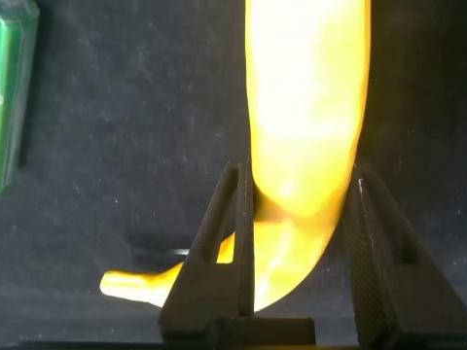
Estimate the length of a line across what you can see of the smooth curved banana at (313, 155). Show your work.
Physical size ≈ 3.3 cm
Edges: (252, 155), (354, 155)
Size in the image = 354 − 252 = 102 px
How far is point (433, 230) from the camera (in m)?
0.149
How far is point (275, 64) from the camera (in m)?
0.085
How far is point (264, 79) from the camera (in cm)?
8.8
